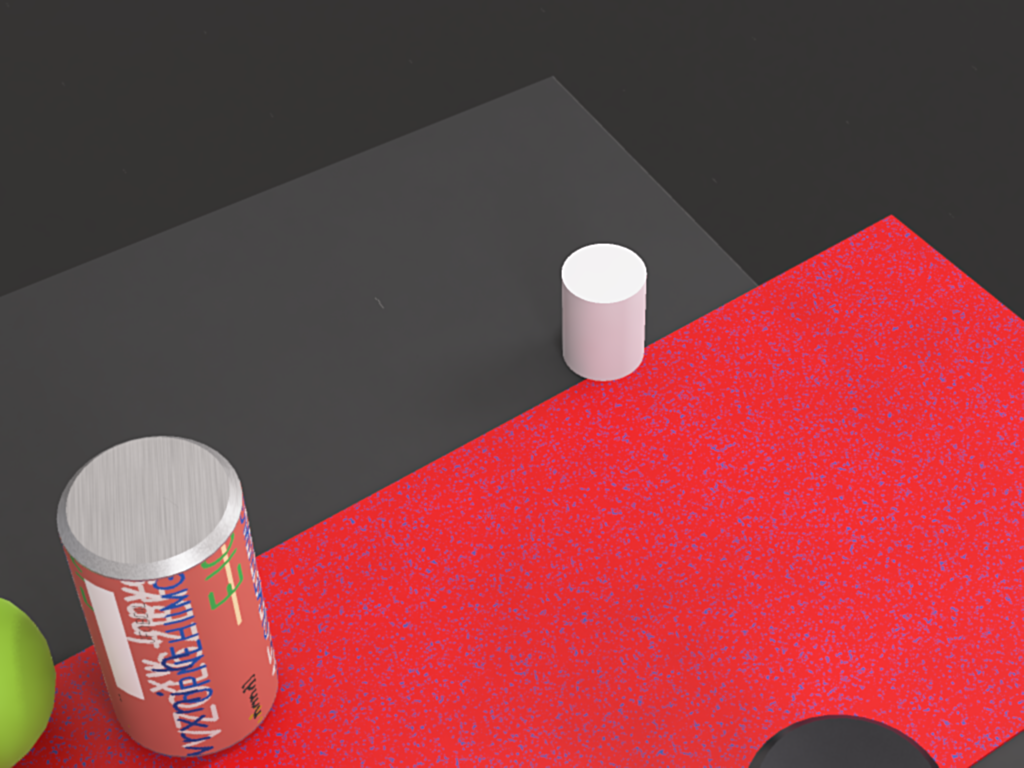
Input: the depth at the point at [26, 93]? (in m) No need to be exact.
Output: 2.6 metres
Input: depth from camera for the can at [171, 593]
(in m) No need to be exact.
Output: 0.7 metres
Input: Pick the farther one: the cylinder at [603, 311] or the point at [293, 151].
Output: The point at [293, 151]
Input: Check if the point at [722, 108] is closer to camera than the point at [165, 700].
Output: No
